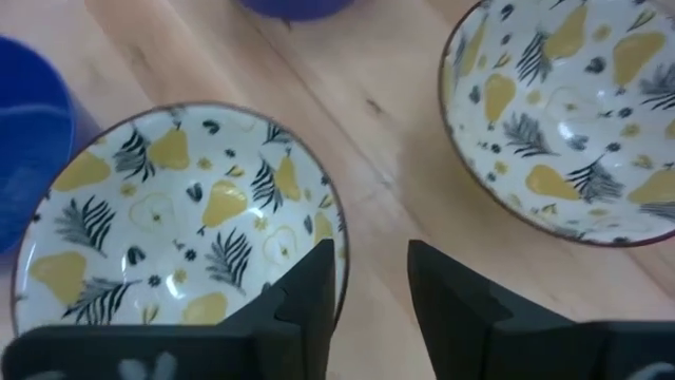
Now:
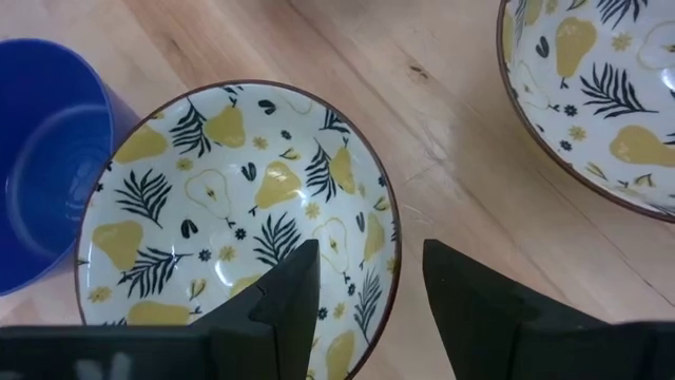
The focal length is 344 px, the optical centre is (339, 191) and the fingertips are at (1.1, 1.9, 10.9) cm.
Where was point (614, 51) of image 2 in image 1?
[528, 104]
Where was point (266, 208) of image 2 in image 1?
[214, 226]
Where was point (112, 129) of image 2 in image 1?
[72, 137]
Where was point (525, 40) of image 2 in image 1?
[461, 88]
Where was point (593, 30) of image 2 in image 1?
[513, 85]
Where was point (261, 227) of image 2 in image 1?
[211, 245]
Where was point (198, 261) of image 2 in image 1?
[148, 287]
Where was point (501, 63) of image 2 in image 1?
[440, 103]
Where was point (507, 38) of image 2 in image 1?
[447, 84]
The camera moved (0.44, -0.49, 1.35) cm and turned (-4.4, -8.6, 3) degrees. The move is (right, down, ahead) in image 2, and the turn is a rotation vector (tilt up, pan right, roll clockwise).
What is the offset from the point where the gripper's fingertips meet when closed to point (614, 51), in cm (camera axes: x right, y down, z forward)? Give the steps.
Match in image 1: (528, 104)
Lens distortion: small, but the shift is too small to rely on once the turn is undone
Depth by eye ≈ 14.9 cm
Right of the camera ≈ 12.1 cm
Down from the camera ≈ -6.2 cm
From the fingertips = (right, down, depth) − fingertips = (12.1, -6.2, 14.9) − (1.1, 1.9, 10.9) = (11.0, -8.1, 4.0) cm
Between the fingers? no
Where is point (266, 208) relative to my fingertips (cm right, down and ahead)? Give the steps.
Match in image 1: (214, 226)
Lens distortion: small
Without the rotation = (214, 226) rotated by (4.4, 8.6, -3) degrees = (272, 203)
Parallax in x = 272 − 266 = 6 px, too small to triangulate
Depth by eye ≈ 15.9 cm
Right of the camera = (x − centre x) × depth / focal length = (266 − 339) × 15.9 / 344 = -3.4 cm
Down from the camera = (y − centre y) × depth / focal length = (208 − 191) × 15.9 / 344 = 0.8 cm
From the fingertips = (right, down, depth) − fingertips = (-3.4, 0.8, 15.9) − (1.1, 1.9, 10.9) = (-4.5, -1.1, 5.0) cm
Between the fingers? no
